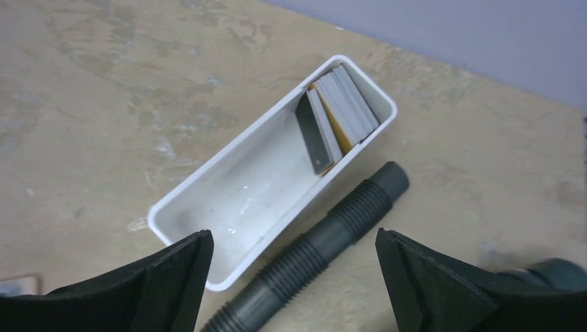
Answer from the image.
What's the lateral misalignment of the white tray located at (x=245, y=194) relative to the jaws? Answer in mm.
Left: 56 mm.
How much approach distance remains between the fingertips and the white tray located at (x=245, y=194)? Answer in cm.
15.1 cm.
